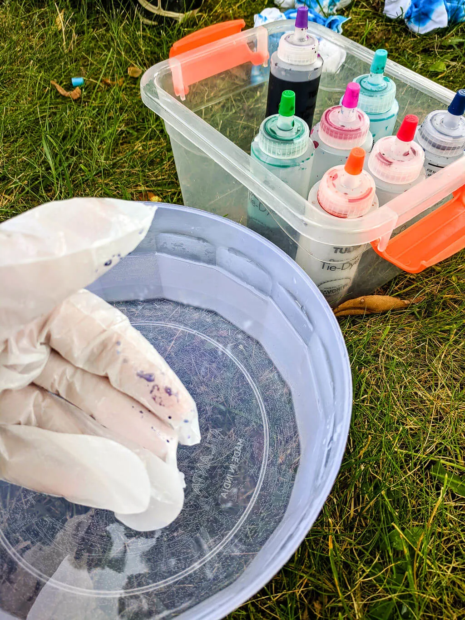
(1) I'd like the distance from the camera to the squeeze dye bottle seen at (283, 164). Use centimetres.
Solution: The camera is separated from the squeeze dye bottle seen at (283, 164) by 68.5 centimetres.
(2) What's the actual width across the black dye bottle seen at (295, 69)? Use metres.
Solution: The true width of the black dye bottle seen at (295, 69) is 0.052 metres.
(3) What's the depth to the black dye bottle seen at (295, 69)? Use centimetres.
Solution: Looking through the camera, the black dye bottle seen at (295, 69) is about 72.4 centimetres away.
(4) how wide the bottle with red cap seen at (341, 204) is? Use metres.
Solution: Measured across, the bottle with red cap seen at (341, 204) comes to 0.061 metres.
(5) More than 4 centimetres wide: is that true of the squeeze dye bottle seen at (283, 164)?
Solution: yep
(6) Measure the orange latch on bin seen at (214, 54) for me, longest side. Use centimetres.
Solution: The actual length of the orange latch on bin seen at (214, 54) is close to 11.2 centimetres.
